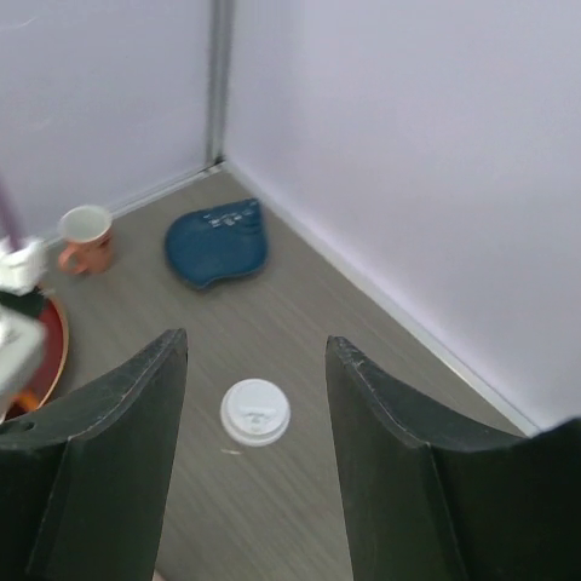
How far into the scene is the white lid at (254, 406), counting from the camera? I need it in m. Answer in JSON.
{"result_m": 0.610}
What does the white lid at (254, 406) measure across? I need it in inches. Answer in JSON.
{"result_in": 3.5}
